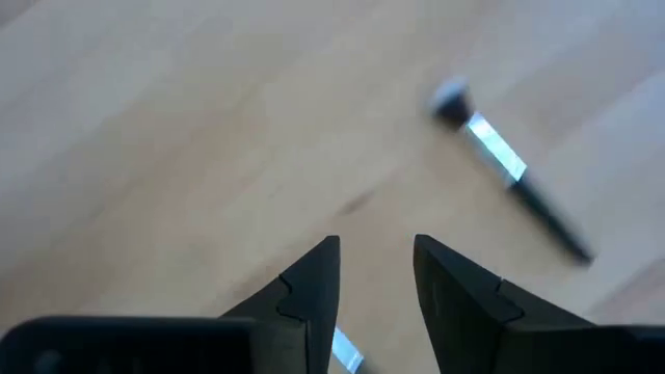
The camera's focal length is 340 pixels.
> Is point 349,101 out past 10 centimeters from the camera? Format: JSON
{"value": true}
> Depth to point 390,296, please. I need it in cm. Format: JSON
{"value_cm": 21.1}
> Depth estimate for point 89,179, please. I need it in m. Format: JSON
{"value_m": 0.219}
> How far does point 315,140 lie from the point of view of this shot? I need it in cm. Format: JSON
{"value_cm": 21.7}
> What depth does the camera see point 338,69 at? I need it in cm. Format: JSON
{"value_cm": 21.9}
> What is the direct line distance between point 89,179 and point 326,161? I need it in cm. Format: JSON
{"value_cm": 15.6}
